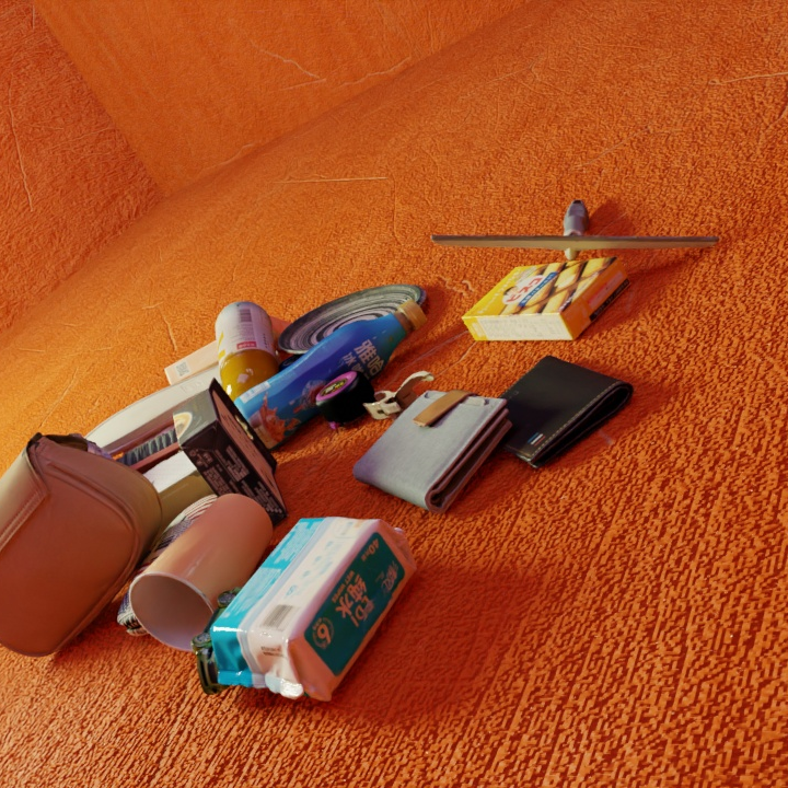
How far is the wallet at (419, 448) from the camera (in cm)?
80.1
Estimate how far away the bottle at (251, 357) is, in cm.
114.6
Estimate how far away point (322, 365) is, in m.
1.01
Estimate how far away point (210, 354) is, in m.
1.28
